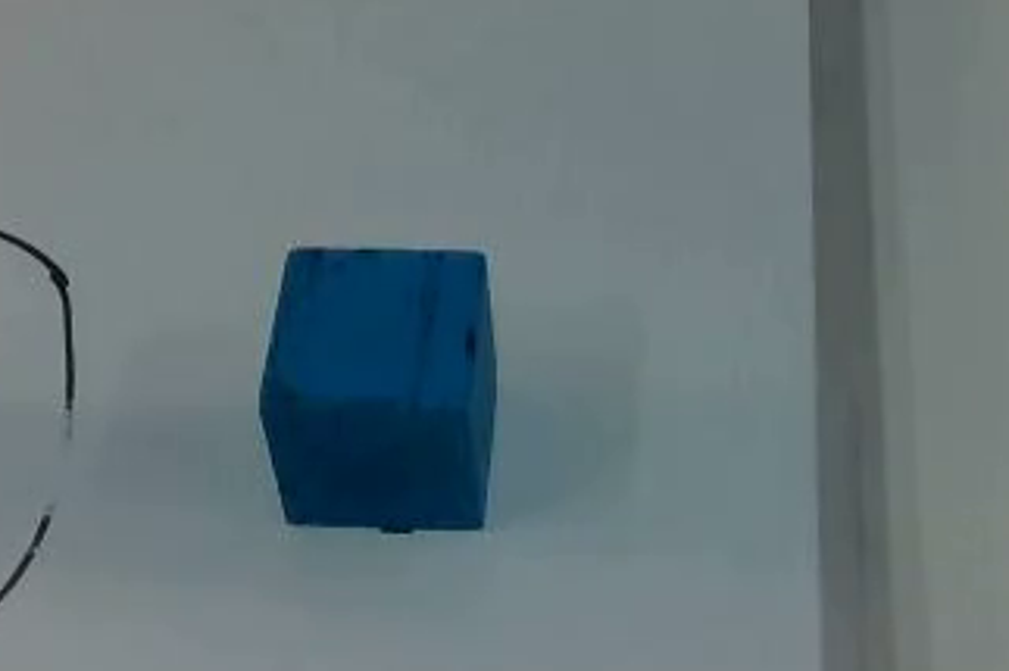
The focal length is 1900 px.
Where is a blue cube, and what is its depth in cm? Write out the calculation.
Location: (382, 351)
Edges: (377, 251), (377, 528)
Span in the image = 528 − 251 = 277 px
Real span ≈ 6.8 cm
Distance from the camera = focal length × real span ÷ span in the image = 1900 × 6.8 ÷ 277 = 46.6 cm
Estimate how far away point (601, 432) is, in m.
0.487
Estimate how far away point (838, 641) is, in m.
0.445
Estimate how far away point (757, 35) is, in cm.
58.3
